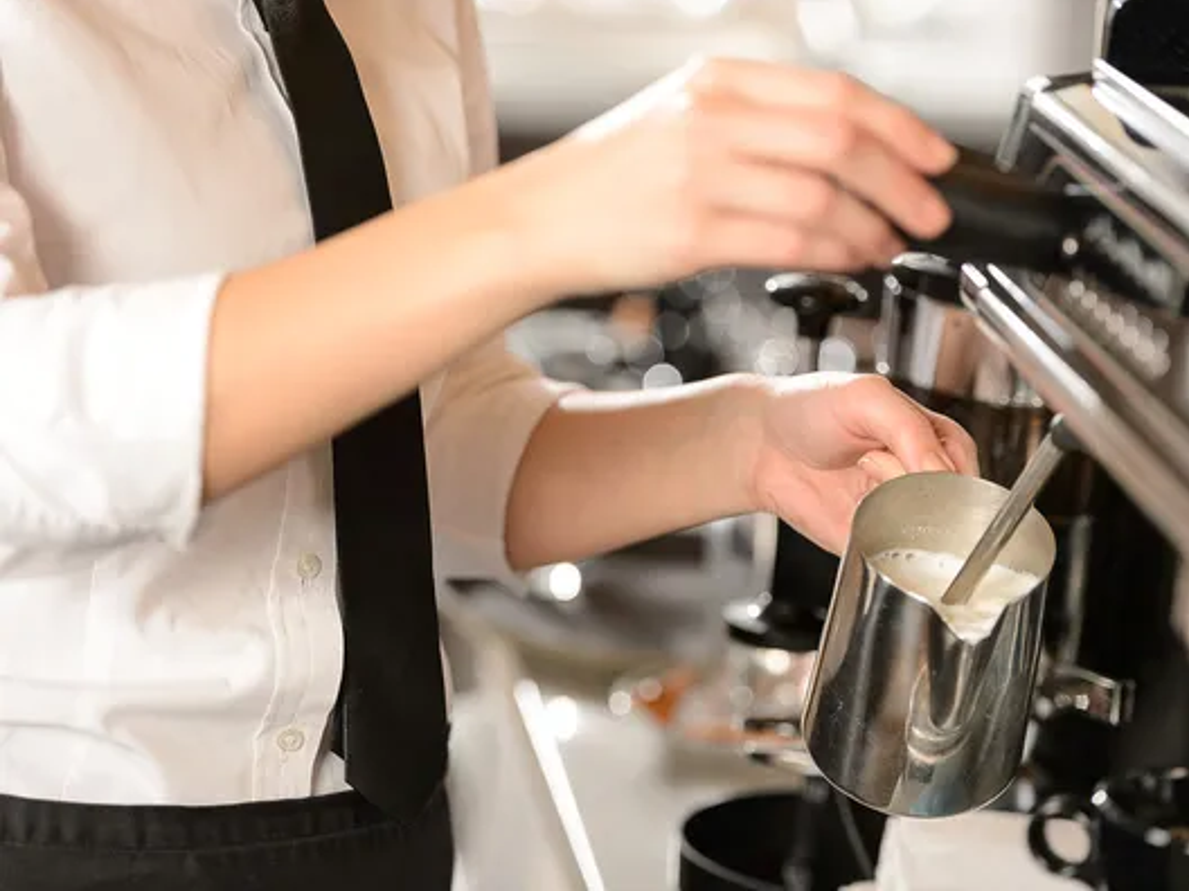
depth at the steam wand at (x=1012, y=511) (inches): 39.8
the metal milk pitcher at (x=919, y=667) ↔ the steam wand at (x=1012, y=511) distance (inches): 2.4
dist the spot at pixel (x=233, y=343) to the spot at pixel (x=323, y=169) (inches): 7.6
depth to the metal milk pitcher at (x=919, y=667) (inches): 40.1
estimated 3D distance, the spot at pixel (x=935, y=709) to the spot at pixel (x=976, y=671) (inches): 0.8
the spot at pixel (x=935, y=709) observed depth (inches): 40.3
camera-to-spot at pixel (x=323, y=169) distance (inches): 44.1
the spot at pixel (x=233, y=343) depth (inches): 37.0
